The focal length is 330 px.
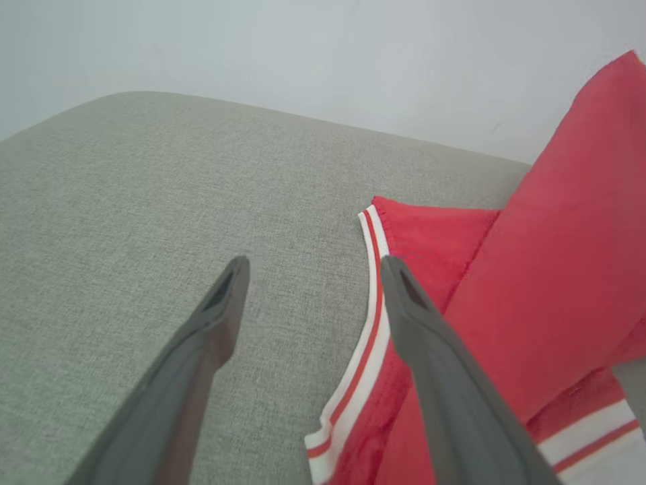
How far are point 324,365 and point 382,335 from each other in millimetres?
37

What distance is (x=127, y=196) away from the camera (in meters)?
0.239

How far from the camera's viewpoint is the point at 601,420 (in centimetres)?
16.3

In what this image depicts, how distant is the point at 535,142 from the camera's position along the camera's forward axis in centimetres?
56.9

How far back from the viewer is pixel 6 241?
19.5 centimetres

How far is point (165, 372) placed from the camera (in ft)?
0.218

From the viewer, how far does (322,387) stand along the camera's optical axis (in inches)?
6.29

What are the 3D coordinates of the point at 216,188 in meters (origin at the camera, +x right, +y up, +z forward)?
(-0.084, 0.043, 0.257)

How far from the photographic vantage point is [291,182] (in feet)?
0.911

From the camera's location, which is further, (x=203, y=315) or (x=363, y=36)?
(x=363, y=36)

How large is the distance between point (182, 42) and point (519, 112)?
568 mm

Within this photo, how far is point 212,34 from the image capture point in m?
0.525

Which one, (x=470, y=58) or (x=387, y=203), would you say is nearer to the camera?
(x=387, y=203)

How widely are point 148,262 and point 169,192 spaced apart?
0.240 ft

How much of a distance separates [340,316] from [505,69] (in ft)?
1.723

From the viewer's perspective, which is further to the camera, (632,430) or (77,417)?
(632,430)

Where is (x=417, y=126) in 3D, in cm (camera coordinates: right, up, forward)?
(16.4, 20.1, 57.4)
